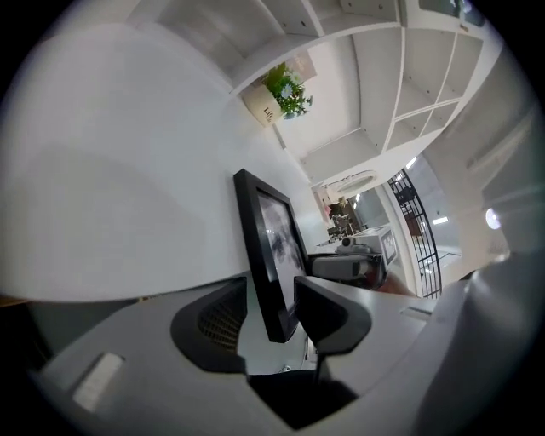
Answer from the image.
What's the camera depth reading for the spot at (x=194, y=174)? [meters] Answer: about 0.091 metres
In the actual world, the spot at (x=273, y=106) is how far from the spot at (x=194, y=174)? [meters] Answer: about 0.362 metres
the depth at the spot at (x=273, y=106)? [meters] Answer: about 0.304 metres
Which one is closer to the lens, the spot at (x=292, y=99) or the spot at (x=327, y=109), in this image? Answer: the spot at (x=292, y=99)
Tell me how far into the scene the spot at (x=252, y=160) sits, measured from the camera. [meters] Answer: about 0.196 metres
